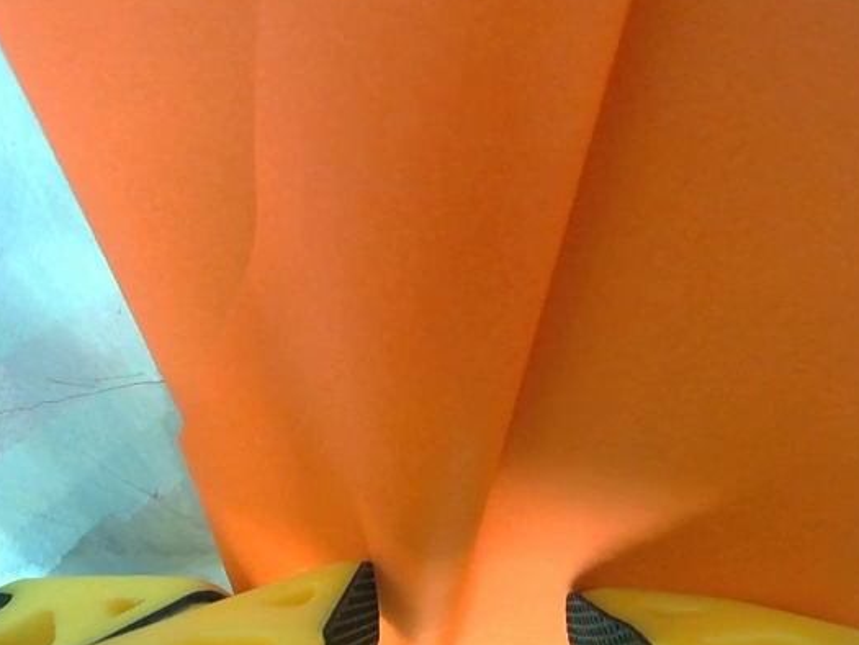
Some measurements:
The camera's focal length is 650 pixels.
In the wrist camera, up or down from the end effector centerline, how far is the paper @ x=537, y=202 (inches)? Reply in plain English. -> Shift 2.3 inches up to line up.
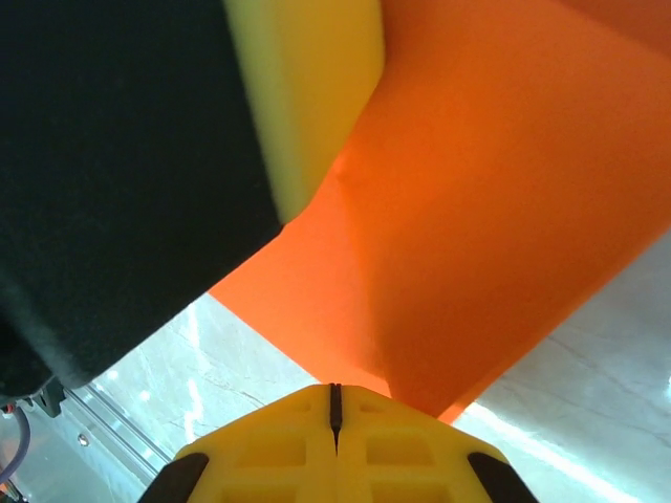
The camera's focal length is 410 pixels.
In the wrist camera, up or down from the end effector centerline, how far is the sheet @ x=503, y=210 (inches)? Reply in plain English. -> Shift 1.8 inches up to line up.
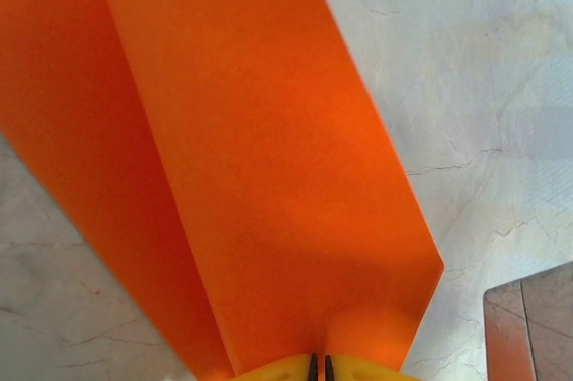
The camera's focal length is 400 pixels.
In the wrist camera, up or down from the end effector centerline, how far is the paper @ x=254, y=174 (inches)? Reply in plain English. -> Shift 1.6 inches up to line up.
